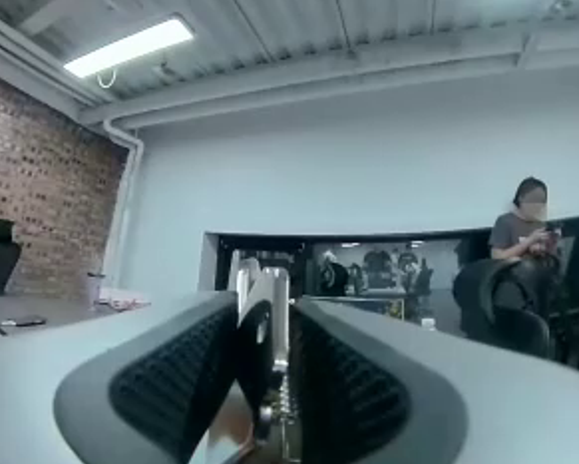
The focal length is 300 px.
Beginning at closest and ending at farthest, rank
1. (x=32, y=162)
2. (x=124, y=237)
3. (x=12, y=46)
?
1. (x=12, y=46)
2. (x=32, y=162)
3. (x=124, y=237)

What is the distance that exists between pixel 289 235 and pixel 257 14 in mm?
1781

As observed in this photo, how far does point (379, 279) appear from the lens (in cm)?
245.0

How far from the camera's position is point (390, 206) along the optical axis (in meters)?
2.311

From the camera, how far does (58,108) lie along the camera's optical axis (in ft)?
7.161

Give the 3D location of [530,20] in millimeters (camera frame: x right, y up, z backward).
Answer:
(1993, 1497, -1631)

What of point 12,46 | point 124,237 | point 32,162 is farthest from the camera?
point 124,237

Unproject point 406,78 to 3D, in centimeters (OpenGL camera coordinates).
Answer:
(84.9, 102.3, -183.5)

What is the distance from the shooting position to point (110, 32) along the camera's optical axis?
1794 millimetres

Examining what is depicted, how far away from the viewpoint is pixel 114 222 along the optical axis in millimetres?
2798

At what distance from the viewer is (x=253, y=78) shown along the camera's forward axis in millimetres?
1992

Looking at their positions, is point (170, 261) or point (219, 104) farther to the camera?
point (170, 261)

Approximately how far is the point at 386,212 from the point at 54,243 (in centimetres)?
295.2

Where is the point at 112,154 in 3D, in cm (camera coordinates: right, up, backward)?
(-196.2, 76.0, -292.5)

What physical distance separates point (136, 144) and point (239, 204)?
1295mm

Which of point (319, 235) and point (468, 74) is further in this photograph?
point (319, 235)

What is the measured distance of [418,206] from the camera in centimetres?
224.5

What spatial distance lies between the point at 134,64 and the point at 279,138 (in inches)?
61.20

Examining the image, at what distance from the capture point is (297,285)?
2381 millimetres

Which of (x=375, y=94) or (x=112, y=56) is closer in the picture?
(x=112, y=56)

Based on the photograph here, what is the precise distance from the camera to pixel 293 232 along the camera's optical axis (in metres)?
2.529

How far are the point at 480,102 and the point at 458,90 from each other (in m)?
0.206

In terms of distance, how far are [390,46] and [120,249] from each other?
2919 millimetres
